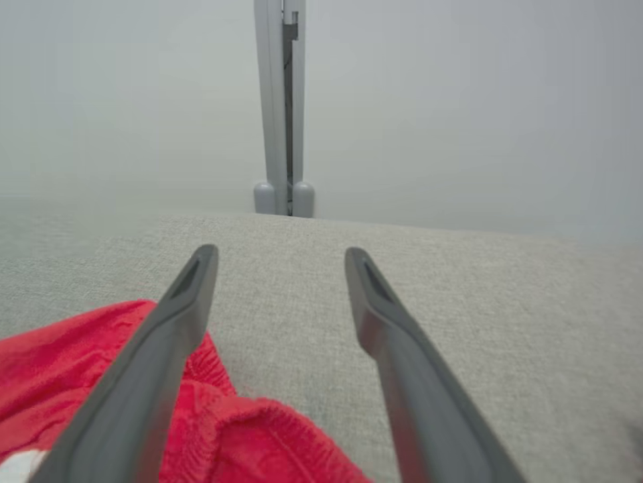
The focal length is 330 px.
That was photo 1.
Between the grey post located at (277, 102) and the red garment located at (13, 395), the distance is 19in.
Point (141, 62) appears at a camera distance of 19in.
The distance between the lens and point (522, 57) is 17in.
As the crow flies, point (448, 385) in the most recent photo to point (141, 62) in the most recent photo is 23in.
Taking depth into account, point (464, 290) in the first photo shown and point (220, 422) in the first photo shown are 7in apart.
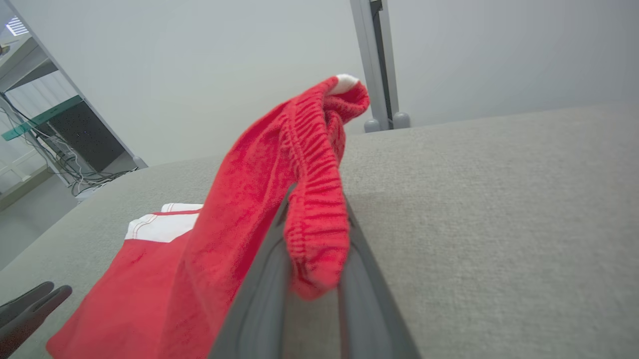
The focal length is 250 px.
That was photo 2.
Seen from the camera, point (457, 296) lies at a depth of 5in.
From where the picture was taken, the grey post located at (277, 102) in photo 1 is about 20in away.
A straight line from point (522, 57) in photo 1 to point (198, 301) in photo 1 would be 21in long.
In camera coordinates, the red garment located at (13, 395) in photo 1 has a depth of 4in.
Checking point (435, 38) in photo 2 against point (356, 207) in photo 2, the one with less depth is point (356, 207) in photo 2.
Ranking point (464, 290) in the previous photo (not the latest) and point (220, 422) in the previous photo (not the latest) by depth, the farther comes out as point (464, 290) in the previous photo (not the latest).
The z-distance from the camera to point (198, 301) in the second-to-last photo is 3in.
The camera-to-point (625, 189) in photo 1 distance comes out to 21in.
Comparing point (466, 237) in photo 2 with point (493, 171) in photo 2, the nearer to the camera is point (466, 237) in photo 2.
